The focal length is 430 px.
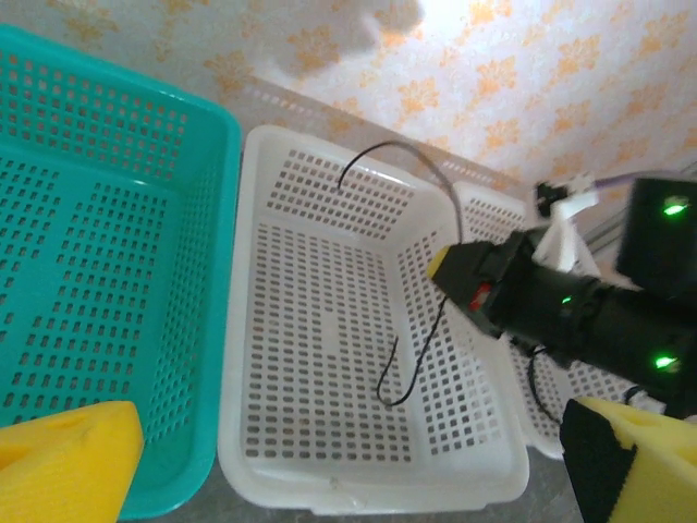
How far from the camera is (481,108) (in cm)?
54.9

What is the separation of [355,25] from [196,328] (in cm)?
34.7

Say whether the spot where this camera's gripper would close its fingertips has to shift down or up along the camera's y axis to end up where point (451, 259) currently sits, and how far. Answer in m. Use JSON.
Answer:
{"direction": "up", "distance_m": 0.037}

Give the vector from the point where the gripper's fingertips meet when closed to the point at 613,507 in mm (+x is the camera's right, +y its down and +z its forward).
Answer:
(48, 9, -17)

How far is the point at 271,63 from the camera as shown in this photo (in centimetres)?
46.8

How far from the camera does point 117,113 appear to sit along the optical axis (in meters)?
0.396

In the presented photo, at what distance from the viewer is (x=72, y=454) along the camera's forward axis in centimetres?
7.4

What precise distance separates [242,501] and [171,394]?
0.110m

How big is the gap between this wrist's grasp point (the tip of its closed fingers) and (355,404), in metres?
0.347

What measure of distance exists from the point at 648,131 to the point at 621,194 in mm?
134

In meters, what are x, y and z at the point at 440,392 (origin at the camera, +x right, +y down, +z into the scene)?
(0.100, 0.134, 0.439)

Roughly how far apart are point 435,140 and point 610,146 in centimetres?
27.5

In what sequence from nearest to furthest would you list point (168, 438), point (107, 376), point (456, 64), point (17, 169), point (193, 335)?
point (168, 438) → point (193, 335) → point (107, 376) → point (17, 169) → point (456, 64)

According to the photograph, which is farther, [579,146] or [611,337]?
[579,146]

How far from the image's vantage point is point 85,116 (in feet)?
1.288

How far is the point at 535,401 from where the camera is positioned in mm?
550

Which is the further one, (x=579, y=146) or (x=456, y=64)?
(x=579, y=146)

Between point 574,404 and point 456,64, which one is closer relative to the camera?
point 574,404

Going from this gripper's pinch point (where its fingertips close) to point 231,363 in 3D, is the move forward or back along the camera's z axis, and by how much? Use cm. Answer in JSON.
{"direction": "forward", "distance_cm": 18.9}

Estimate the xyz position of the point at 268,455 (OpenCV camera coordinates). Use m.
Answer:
(-0.064, 0.165, 0.363)

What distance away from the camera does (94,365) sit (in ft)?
1.106

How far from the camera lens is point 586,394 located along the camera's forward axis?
572mm

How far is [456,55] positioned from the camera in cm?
48.5

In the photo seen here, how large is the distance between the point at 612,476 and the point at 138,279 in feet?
1.281

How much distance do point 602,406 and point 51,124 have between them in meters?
0.470

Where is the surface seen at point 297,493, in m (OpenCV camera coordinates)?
(-0.027, 0.139, 0.257)

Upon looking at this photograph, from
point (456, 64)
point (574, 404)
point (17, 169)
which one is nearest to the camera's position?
point (574, 404)
